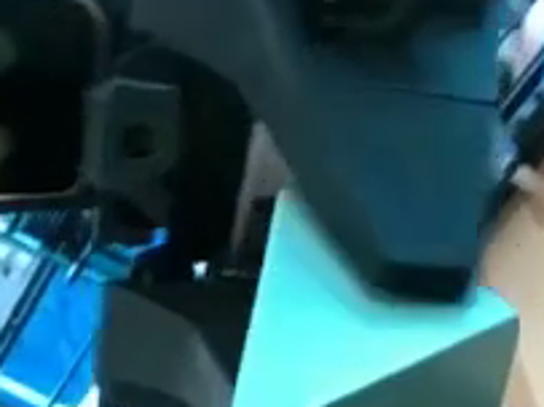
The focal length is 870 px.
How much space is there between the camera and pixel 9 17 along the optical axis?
16.8 cm

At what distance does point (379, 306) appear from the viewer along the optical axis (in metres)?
0.097

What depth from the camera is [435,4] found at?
14.2 centimetres

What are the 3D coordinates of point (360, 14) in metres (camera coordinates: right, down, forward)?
(0.014, -0.029, 0.139)

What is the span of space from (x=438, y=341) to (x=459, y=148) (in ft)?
0.107

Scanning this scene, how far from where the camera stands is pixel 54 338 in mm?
4805

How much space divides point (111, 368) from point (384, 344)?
0.093m

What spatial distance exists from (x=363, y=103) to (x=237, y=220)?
6.2 centimetres

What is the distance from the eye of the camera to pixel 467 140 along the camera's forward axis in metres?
0.116

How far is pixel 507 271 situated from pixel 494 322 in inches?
17.16

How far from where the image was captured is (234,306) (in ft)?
0.532

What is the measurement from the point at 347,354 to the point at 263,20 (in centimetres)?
6.0

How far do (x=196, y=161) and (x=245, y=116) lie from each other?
0.014 meters

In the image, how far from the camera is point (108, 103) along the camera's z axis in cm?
17.1

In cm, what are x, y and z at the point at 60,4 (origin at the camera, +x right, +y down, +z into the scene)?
(-4.1, -3.8, 17.2)

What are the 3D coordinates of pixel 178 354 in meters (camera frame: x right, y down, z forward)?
(-0.017, 0.028, 0.157)

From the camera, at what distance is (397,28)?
5.43 inches

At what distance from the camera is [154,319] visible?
0.161 m
